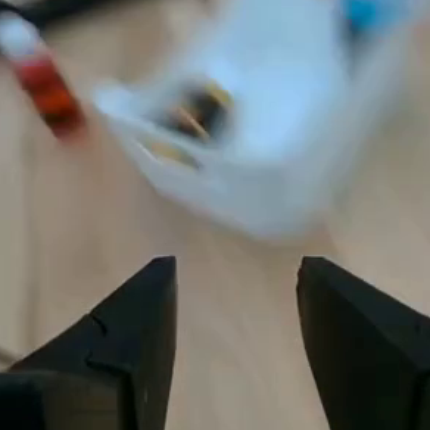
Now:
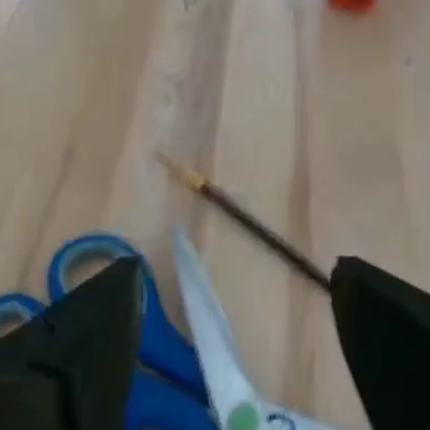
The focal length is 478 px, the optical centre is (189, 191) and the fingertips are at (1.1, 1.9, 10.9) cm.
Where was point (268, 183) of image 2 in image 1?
[9, 307]
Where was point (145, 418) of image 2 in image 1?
out of view
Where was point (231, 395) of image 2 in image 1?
out of view
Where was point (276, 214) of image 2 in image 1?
[14, 328]
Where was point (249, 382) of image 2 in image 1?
out of view
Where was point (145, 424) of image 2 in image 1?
out of view
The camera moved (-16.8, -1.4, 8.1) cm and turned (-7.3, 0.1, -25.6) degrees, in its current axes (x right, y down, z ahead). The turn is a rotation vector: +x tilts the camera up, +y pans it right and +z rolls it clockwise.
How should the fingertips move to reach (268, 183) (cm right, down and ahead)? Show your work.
Same point in image 1: (9, 307)
Lens distortion: small
Corrected for the turn = (9, 307) rotated by (7.3, -0.1, 25.6) degrees = (-9, 159)
Shift in x = -9 − 268 = -277 px
Pixels from centre = -9 − 189 = -198 px
Depth = (focal length × move right − pixels from centre × move ahead) ÷ shift = (478 × (-16.8) − (-198) × 8.1) ÷ (-277) = (-8030.4 − (-1603.8)) ÷ (-277) = -6426.6 ÷ (-277) = 23.2 cm
Right of the camera = (x − centre x) × depth ÷ focal length = (268 − 189) × 23.2 ÷ 478 = 3.8 cm
Down from the camera = (y − centre y) × depth ÷ focal length = (183 − 191) × 23.2 ÷ 478 = -0.4 cm
From the fingertips = (right, down, depth) − fingertips = (3.8, -0.4, 23.2) − (1.1, 1.9, 10.9) = (2.7, -2.3, 12.3) cm
Would closing now pinch that exact spot? no
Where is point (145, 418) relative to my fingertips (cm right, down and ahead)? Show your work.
Same point in image 1: out of view, so can't triangulate
Estimated depth ≈ 15.8 cm
Right of the camera = (x − centre x) × depth ÷ focal length = (145 − 189) × 15.8 ÷ 478 = -1.5 cm
Down from the camera = (y − centre y) × depth ÷ focal length = (418 − 191) × 15.8 ÷ 478 = 7.5 cm
From the fingertips = (right, down, depth) − fingertips = (-1.5, 7.5, 15.8) − (1.1, 1.9, 10.9) = (-2.6, 5.6, 4.9) cm
Would closing now pinch that exact spot? no
